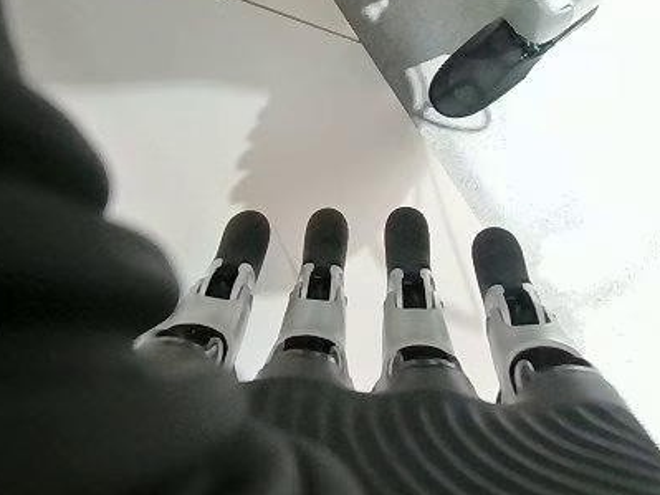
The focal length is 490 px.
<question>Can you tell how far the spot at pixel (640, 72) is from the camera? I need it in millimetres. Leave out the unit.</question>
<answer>472</answer>
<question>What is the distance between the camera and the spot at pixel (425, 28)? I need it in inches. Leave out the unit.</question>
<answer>20.3</answer>
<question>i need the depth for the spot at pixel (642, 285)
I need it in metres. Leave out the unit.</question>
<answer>0.523</answer>
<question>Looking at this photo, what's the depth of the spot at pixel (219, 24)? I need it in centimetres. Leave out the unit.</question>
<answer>24.8</answer>
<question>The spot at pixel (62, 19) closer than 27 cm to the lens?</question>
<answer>yes</answer>
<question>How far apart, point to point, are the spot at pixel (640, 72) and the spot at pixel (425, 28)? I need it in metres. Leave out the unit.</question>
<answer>0.212</answer>
